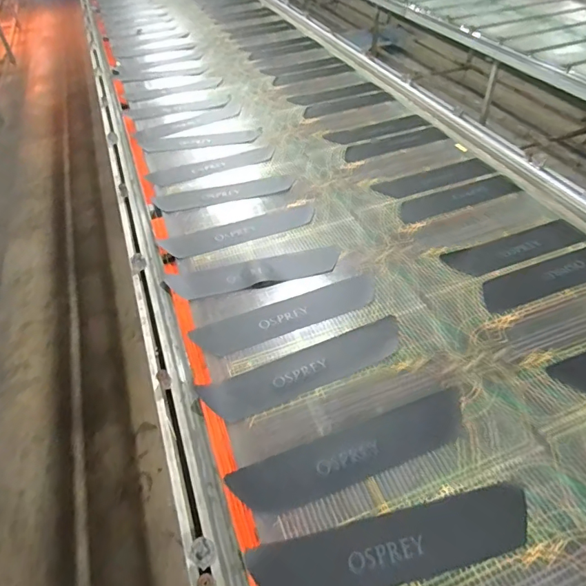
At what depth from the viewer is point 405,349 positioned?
3.243 ft

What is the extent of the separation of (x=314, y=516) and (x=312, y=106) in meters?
1.64

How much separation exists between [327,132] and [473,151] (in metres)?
0.54

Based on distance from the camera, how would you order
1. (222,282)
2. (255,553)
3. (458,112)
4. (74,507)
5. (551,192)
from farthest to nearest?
1. (458,112)
2. (74,507)
3. (551,192)
4. (222,282)
5. (255,553)

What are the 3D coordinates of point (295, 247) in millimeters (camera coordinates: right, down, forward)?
(7, -128, 1258)

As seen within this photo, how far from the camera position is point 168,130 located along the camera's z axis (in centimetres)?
182.7

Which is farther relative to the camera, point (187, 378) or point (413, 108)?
point (413, 108)

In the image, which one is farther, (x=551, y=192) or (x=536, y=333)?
(x=551, y=192)

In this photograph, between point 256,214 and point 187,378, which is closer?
point 187,378

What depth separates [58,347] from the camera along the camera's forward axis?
198.6 cm

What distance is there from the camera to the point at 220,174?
154.8 centimetres

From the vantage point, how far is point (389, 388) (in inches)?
36.51

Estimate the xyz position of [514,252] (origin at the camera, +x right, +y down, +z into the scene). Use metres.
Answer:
(0.598, -0.109, 1.199)

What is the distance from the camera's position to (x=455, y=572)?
2.279 feet

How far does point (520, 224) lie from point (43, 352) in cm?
193.3

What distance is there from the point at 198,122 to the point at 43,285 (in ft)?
3.83

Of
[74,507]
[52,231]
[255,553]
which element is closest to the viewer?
[255,553]

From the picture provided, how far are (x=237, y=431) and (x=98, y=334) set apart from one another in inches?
53.77

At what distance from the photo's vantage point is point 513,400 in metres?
0.89

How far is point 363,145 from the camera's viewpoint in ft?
5.35

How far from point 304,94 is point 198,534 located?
1828mm

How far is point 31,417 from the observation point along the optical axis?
1.77 m

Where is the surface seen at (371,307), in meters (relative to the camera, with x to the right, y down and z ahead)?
(0.192, 0.036, 1.082)
